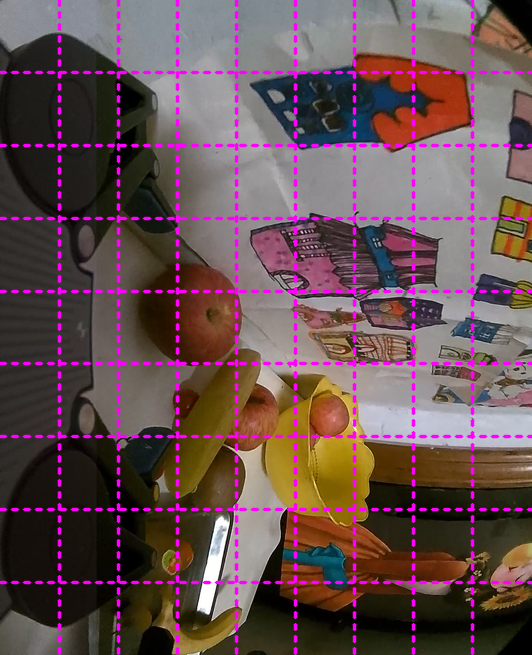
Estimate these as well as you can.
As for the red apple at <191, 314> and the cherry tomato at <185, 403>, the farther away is the cherry tomato.
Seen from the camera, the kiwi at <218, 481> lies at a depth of 9.1 inches.
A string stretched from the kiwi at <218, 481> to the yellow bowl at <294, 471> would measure 5.4 inches.
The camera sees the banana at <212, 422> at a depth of 8.3 inches.
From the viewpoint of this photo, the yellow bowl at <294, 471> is 13.1 inches away.
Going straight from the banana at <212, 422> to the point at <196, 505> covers 3.7 inches.
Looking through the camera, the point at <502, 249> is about 4.4 inches away.
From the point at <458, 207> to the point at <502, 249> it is 1.5 inches.
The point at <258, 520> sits 16.0 inches from the camera.
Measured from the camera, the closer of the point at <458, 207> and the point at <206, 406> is the point at <458, 207>.
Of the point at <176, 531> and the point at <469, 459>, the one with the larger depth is the point at <469, 459>.
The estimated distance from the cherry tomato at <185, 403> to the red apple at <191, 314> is 3.4 inches.
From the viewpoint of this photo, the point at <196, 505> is 9.3 inches away.
